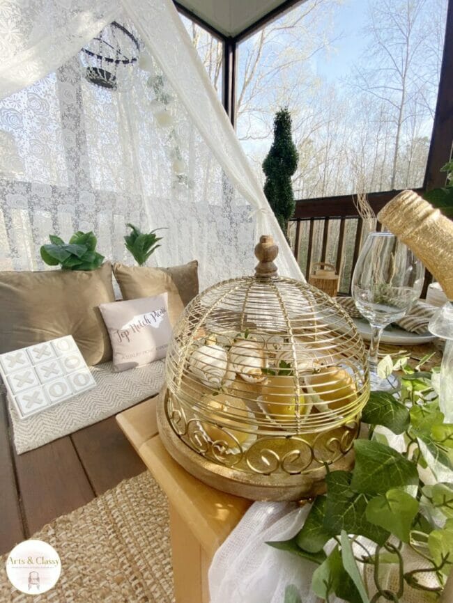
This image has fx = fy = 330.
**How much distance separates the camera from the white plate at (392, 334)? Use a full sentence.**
In camera coordinates, the white plate at (392, 334) has a depth of 28.5 inches.

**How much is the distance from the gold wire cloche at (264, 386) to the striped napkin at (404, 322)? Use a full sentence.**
The gold wire cloche at (264, 386) and the striped napkin at (404, 322) are 19.6 inches apart.

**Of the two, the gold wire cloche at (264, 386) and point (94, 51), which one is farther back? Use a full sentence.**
Of the gold wire cloche at (264, 386) and point (94, 51), the more remote from the camera is point (94, 51).

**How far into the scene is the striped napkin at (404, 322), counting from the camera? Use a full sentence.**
The range from the camera to the striped napkin at (404, 322) is 29.5 inches.

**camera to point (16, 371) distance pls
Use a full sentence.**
Judging by eye, point (16, 371) is 32.8 inches from the camera.

